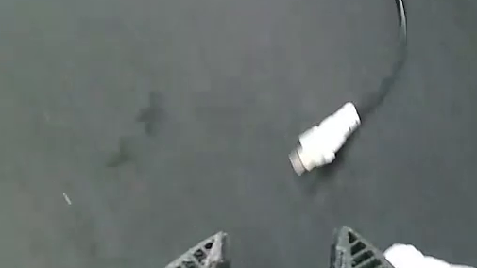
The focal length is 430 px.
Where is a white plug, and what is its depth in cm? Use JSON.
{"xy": [320, 142], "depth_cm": 27.2}
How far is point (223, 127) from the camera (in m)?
0.29
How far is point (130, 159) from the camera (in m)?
0.29
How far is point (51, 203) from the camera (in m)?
0.29
